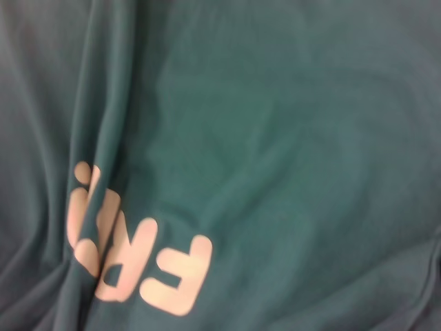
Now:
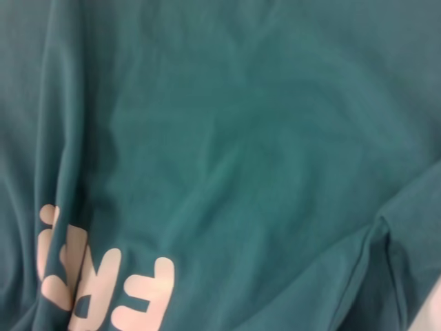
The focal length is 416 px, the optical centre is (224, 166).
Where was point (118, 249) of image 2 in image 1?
[154, 220]
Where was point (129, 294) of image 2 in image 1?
[160, 268]
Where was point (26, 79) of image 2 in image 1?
[66, 22]
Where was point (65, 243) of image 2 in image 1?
[102, 207]
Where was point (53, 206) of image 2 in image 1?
[89, 165]
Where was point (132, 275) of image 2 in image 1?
[165, 248]
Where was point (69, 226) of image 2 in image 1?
[106, 190]
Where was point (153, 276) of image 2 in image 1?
[188, 253]
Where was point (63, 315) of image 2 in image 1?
[91, 281]
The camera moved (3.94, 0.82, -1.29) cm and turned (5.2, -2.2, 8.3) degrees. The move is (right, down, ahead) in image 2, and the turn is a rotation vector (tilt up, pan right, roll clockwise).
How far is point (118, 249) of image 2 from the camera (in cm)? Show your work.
Same point in image 1: (154, 220)
Lens distortion: small
Corrected for the turn = (154, 220) rotated by (-5.2, 2.2, -8.3) degrees = (181, 267)
Disparity in x = 181 - 118 = 63 px
Pixels from centre = 181 - 224 = -43 px
Depth = (focal length · move right - pixels from centre · move ahead) / disparity = (416 · 3.94 - (-43) · (-1.29)) / 63 = (1639.04 - 55.47) / 63 = 1583.57 / 63 = 25.1 cm
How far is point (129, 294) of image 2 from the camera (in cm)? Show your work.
Same point in image 1: (160, 268)
Lens distortion: small
Corrected for the turn = (160, 268) rotated by (-5.2, 2.2, -8.3) degrees = (193, 316)
Disparity in x = 193 - 129 = 64 px
Pixels from centre = 193 - 224 = -31 px
Depth = (focal length · move right - pixels from centre · move ahead) / disparity = (416 · 3.94 - (-31) · (-1.29)) / 64 = (1639.04 - 39.99) / 64 = 1599.05 / 64 = 25.0 cm
